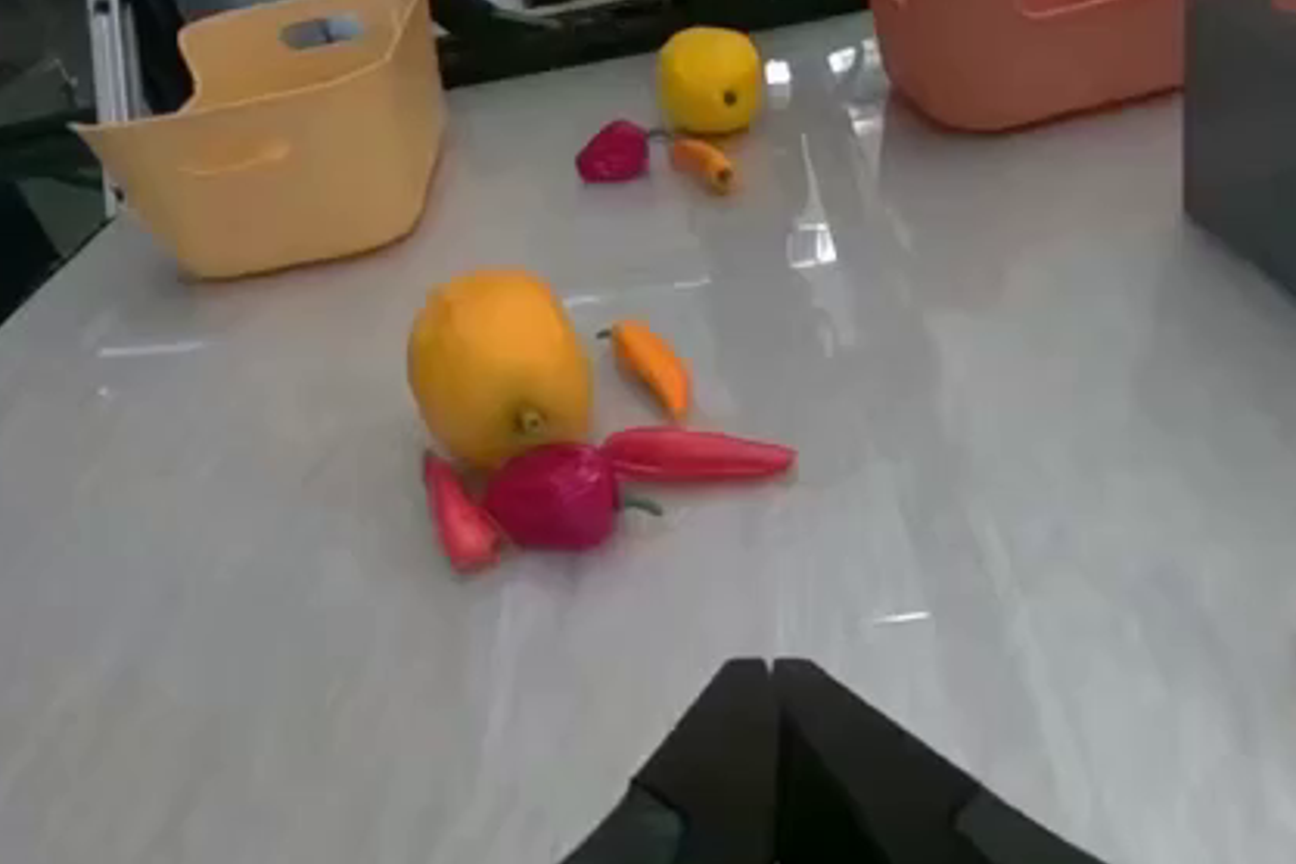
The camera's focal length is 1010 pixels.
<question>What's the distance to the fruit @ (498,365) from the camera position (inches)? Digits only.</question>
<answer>11.3</answer>
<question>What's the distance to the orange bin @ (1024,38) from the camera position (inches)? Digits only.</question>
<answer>16.4</answer>
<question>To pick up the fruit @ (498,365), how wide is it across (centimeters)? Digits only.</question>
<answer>5.0</answer>
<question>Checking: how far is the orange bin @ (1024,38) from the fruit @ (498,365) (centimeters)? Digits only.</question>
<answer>28.1</answer>
